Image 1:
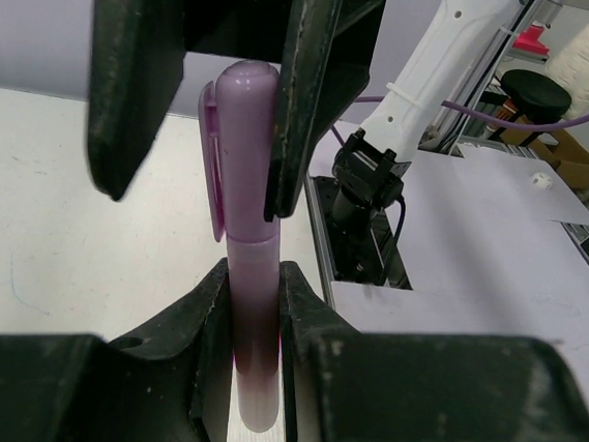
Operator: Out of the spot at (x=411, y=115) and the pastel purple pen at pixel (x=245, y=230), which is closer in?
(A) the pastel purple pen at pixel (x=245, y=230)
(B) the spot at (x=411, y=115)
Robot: A
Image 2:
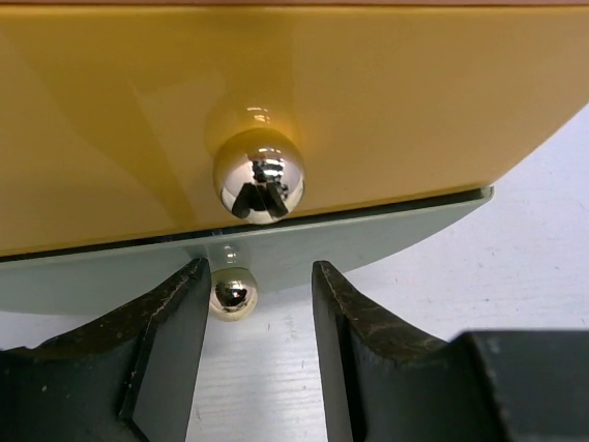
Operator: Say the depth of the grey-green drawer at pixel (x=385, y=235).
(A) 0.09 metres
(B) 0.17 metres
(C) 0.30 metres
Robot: B
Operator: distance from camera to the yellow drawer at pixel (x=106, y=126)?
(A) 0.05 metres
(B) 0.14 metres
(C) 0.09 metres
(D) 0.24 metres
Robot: C
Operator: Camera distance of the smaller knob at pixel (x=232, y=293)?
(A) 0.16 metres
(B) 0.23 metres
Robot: A
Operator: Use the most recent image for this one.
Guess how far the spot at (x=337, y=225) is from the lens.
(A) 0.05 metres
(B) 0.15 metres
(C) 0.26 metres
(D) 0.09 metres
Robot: B
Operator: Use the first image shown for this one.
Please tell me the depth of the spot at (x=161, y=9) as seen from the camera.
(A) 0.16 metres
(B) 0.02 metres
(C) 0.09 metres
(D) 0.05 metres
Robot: C
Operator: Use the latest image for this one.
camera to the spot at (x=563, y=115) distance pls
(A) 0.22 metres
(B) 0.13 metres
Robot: B
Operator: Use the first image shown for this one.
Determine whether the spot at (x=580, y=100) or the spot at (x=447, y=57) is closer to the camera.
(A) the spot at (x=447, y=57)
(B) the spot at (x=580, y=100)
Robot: A
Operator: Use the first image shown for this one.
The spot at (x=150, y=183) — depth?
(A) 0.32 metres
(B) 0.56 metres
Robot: B
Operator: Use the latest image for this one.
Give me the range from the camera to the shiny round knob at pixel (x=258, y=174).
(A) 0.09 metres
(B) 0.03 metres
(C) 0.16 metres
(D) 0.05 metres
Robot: A
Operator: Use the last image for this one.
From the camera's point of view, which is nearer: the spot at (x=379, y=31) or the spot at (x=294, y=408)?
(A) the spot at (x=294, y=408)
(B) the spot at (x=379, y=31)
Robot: B
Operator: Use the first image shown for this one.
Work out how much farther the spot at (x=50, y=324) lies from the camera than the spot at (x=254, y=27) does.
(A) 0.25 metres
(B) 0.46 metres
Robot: A
